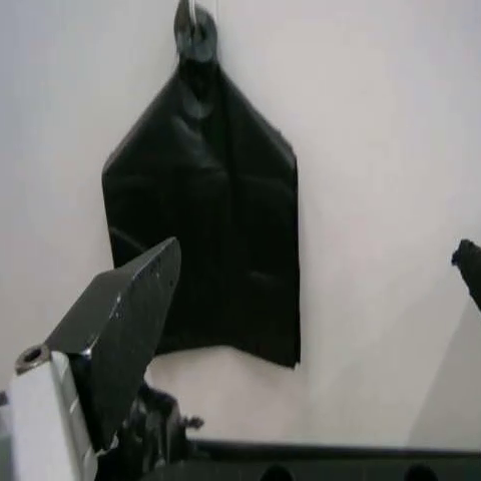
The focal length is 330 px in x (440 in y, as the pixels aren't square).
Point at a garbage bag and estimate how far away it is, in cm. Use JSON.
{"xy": [201, 174], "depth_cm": 49.6}
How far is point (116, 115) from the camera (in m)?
0.519
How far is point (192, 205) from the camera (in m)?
0.506
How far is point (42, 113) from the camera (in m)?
0.524
